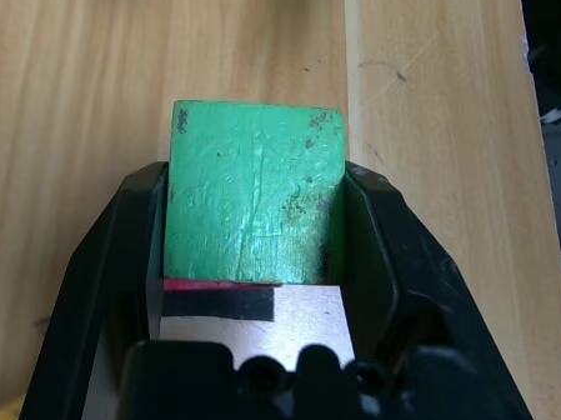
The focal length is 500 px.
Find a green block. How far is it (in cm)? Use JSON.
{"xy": [258, 171], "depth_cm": 11.0}
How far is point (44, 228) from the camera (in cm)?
18.5
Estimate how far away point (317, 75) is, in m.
0.217
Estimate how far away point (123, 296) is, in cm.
7.9
